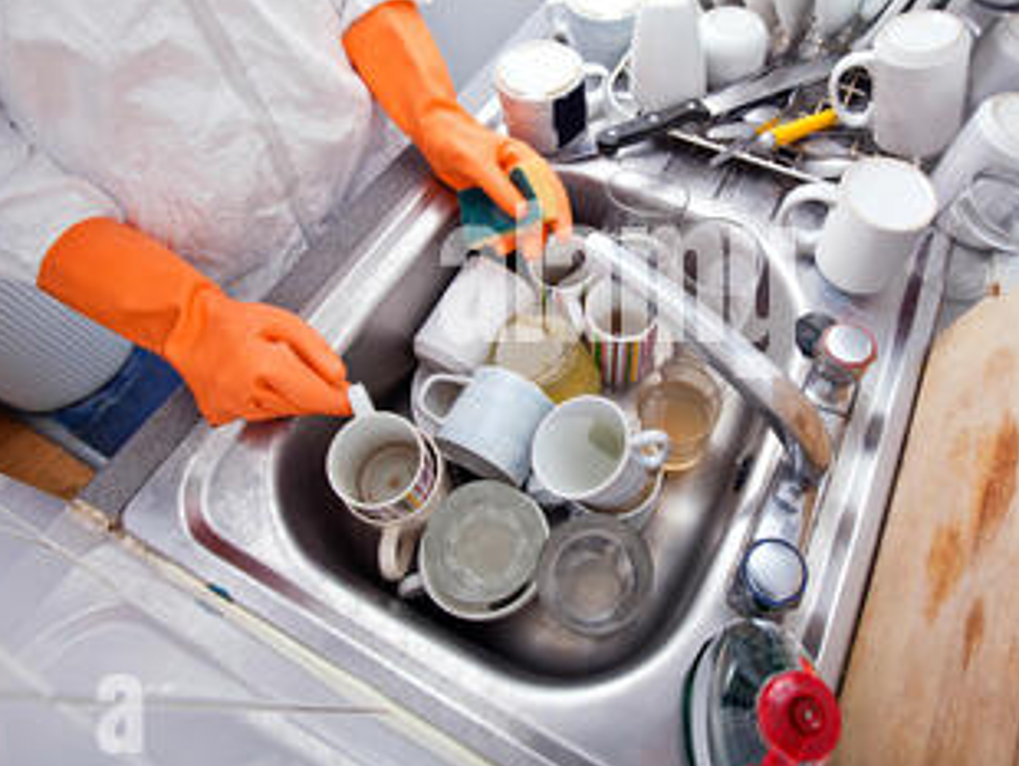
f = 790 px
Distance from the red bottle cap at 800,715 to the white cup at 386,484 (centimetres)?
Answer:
33.9 cm
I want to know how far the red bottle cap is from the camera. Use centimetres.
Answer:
40.5 cm
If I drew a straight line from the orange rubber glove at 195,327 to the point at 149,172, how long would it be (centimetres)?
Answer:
15.1 cm
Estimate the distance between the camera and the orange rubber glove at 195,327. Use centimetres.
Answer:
63.6 cm
